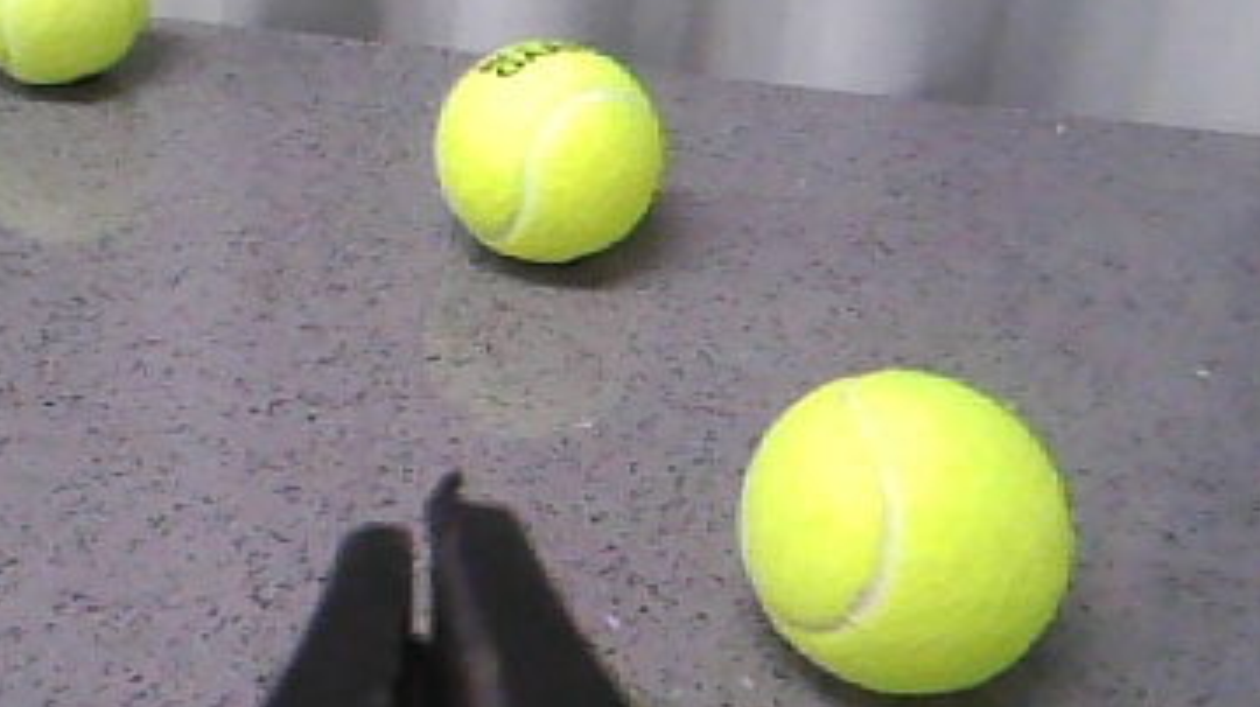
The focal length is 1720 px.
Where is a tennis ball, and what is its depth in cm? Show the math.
Pixel: (908, 526)
Edges: (740, 532), (1069, 532)
Apparent size = 1069 - 740 = 329 px
Real size ≈ 6.6 cm
Depth = focal length * real size / apparent size = 1720 * 6.6 / 329 = 34.5 cm
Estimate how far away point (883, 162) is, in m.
0.595
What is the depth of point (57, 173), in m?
0.564
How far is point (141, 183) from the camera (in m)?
0.559
